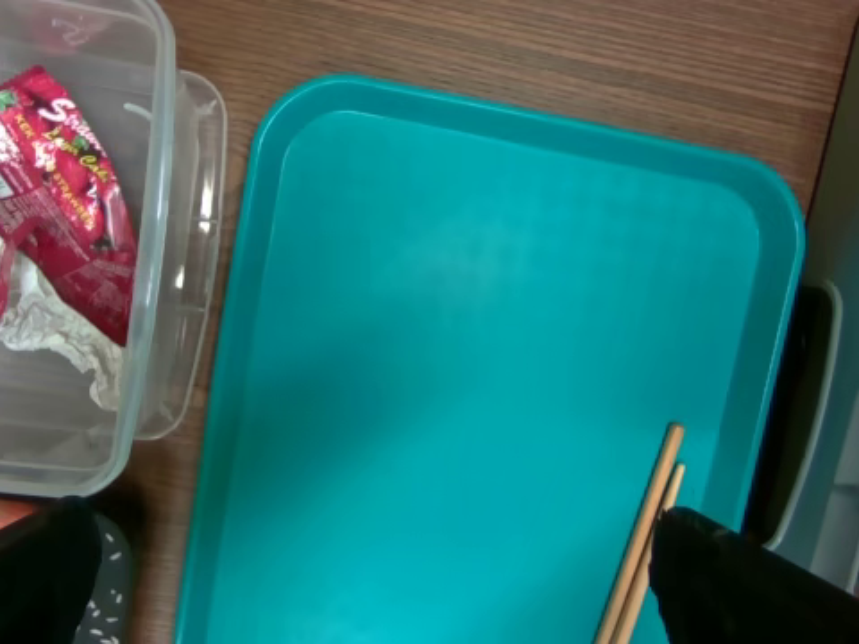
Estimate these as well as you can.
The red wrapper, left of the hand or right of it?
Left.
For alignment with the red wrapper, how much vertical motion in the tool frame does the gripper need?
Up 1.2 inches.
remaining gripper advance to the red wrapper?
8.2 inches.
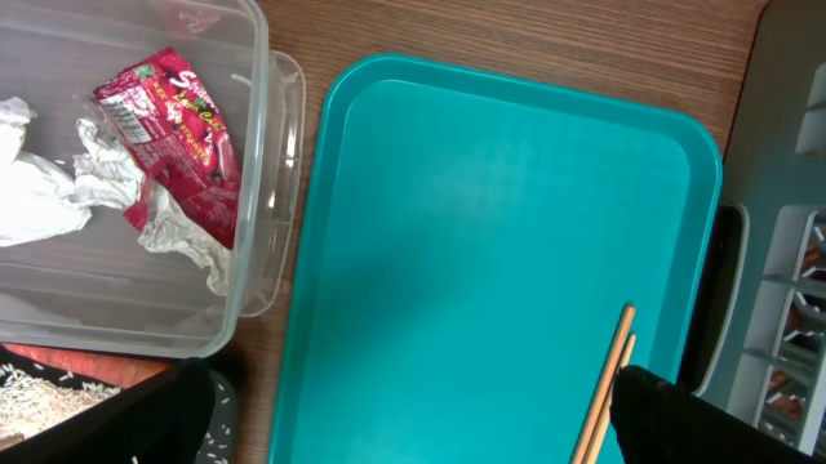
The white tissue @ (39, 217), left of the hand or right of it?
Left.
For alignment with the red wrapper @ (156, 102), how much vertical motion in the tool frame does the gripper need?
Up 1.2 inches.
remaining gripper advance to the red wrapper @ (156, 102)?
8.2 inches.
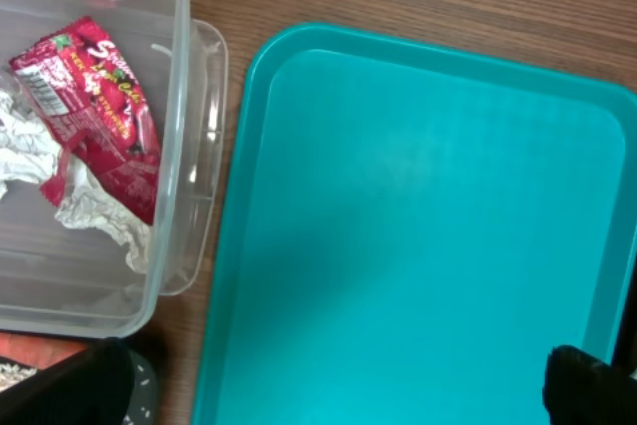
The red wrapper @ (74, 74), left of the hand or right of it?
Left.
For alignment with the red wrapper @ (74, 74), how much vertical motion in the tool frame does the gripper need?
Up 1.1 inches.
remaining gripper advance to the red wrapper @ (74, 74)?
8.2 inches.
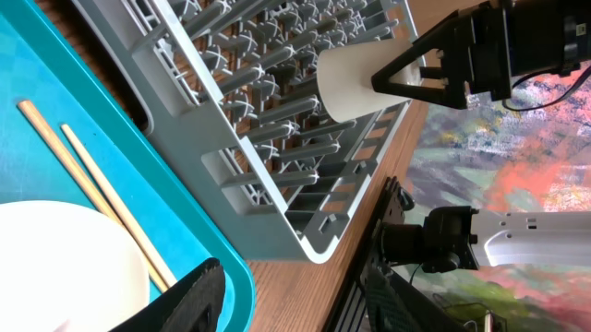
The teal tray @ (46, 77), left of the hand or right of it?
Left.
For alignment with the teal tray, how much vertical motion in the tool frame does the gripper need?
Up 1.5 inches.
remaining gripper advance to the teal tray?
5.6 inches.
